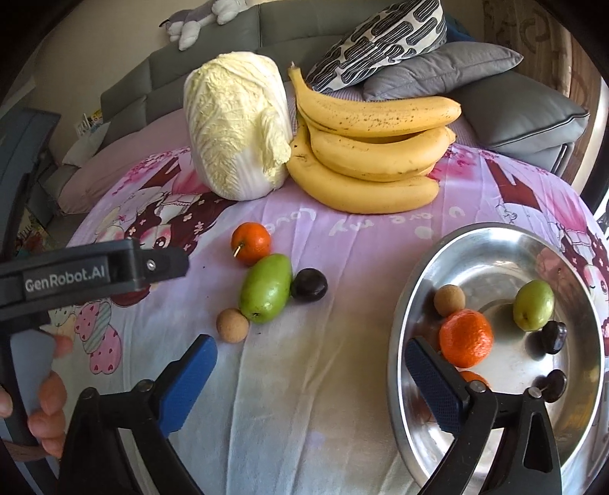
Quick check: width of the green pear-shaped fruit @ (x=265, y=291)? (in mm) Looks like 35 millimetres.
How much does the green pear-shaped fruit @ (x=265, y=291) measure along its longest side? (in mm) It's about 57 millimetres long.
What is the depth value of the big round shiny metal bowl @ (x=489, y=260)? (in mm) It's about 167 millimetres away.
